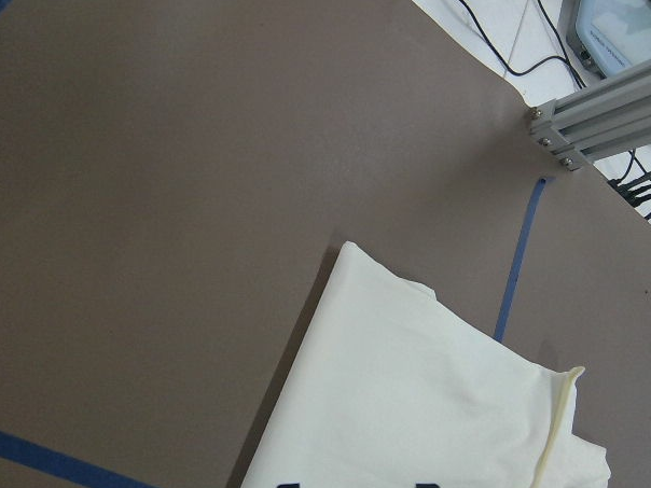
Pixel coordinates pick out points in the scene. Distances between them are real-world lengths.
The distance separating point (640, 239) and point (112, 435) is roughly 53.8 cm.
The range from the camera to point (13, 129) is 25.5 cm.
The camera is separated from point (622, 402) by 47.7 cm.
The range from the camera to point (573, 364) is 44.9 cm.
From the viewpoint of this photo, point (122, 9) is 29.3 cm away.
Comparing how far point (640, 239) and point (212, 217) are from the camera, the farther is point (640, 239).
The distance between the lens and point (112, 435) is 25.4 cm.
